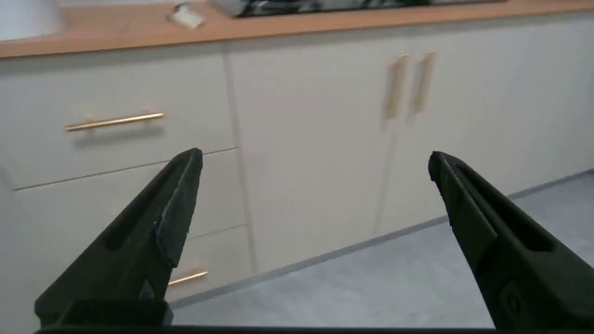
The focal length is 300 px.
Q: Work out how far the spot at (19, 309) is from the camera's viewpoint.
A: 67.2 cm
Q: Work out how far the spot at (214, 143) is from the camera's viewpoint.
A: 61.3 cm
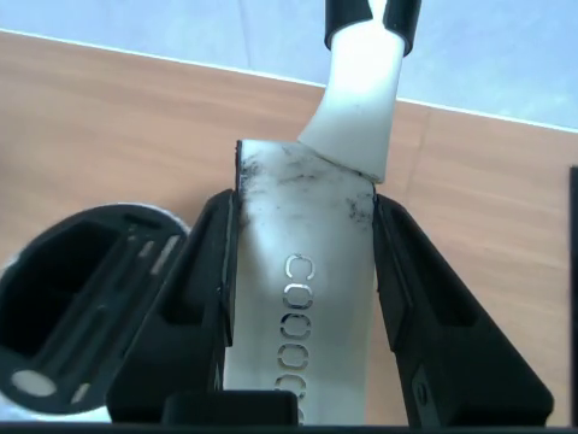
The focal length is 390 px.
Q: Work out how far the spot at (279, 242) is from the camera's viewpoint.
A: 12.3 cm
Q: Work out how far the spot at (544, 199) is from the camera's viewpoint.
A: 53.3 cm
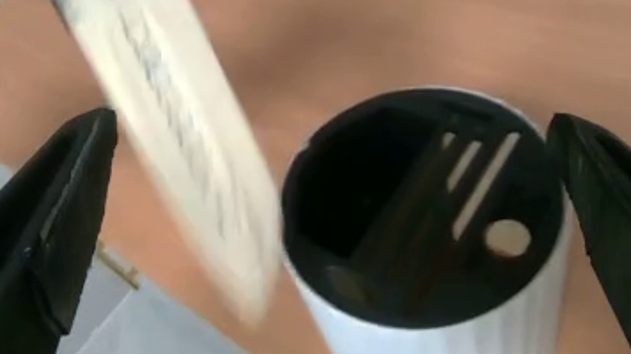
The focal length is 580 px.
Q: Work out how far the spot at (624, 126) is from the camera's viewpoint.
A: 53.3 cm
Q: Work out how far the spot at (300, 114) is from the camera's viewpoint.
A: 65.0 cm
